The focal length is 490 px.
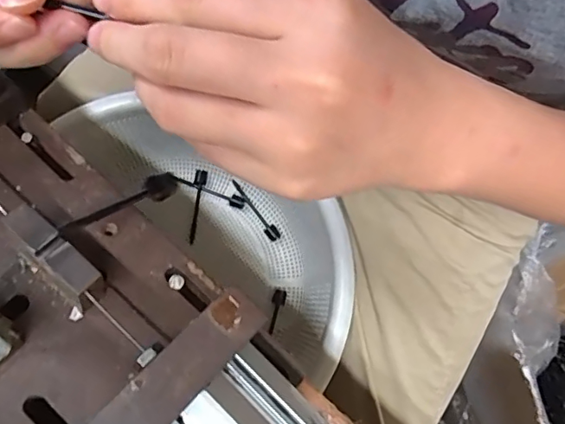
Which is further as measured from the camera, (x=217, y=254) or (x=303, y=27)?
(x=217, y=254)

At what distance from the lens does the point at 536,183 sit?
222 mm

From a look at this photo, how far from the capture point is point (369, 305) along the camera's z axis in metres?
0.449

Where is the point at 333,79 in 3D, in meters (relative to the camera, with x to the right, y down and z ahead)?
(0.014, -0.037, 0.140)

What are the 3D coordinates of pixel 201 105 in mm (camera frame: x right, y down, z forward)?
(-25, -33, 151)

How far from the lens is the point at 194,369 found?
169mm

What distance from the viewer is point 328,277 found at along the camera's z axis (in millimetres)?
489

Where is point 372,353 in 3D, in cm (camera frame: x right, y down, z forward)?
(7.9, 12.5, 44.1)

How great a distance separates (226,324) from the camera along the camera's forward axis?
0.179 m

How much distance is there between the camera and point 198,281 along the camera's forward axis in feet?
0.837

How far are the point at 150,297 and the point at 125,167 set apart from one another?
324mm

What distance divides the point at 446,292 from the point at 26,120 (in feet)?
1.144

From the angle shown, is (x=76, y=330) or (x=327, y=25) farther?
(x=76, y=330)

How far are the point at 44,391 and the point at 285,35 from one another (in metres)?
0.183

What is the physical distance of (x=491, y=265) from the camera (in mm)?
439

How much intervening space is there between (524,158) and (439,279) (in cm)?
23.8

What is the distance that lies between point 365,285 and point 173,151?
0.270 metres

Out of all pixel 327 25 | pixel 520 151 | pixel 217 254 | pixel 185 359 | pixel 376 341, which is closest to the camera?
pixel 327 25

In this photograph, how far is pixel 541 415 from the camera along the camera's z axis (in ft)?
1.744

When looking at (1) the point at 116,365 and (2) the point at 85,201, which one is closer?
(1) the point at 116,365

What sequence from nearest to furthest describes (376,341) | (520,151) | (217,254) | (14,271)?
(520,151) < (14,271) < (376,341) < (217,254)

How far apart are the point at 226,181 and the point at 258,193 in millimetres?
41

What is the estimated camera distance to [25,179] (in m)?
0.252
